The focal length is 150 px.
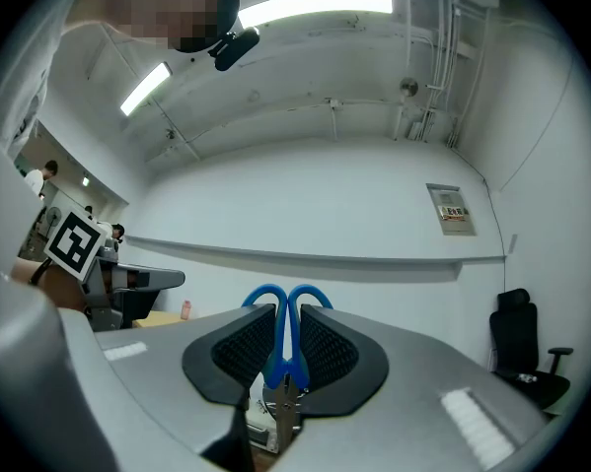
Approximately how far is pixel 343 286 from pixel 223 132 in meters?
2.40

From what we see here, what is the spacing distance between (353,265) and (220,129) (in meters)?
2.35

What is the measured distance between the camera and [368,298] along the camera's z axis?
1.02 m

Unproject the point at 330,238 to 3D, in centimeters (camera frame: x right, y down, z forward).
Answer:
(25.9, 2.2, 110.3)

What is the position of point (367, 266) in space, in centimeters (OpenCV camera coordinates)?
(57.5, 24.4, 111.9)

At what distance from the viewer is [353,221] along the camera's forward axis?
112.7 cm

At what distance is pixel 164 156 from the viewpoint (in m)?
2.05

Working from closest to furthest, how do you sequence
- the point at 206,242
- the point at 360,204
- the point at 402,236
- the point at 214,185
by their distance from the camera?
the point at 402,236
the point at 360,204
the point at 206,242
the point at 214,185

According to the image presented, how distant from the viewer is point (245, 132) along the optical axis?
5.661ft

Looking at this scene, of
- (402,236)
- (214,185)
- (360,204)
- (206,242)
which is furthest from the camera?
(214,185)

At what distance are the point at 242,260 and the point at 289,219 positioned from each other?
0.60 meters

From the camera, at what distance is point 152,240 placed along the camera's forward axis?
65.92 inches

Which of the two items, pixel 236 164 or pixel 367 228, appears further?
pixel 236 164

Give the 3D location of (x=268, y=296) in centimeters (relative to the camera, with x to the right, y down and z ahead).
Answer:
(-21.9, 50.3, 117.8)

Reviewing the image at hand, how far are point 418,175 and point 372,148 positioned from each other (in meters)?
0.59

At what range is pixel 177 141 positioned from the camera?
185.7 cm

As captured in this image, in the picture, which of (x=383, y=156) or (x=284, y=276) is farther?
(x=383, y=156)

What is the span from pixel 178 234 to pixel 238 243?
0.93 m

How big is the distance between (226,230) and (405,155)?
6.764 feet

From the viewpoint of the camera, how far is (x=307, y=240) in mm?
1132

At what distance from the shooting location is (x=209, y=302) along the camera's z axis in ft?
4.06

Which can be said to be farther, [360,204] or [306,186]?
[306,186]

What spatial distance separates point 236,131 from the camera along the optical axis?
1705mm
